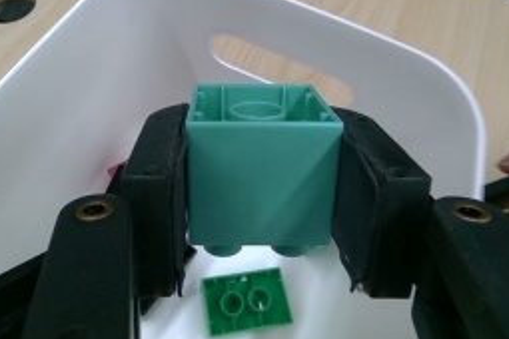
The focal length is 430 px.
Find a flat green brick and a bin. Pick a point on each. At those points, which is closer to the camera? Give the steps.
Flat green brick: at (246, 302), depth ~ 24.8 cm
Bin: at (98, 62), depth ~ 22.3 cm
Comparison: 22.3 < 24.8
Closer to the camera: bin
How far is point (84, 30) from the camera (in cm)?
20.1
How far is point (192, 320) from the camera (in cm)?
25.9
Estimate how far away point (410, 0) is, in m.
0.428
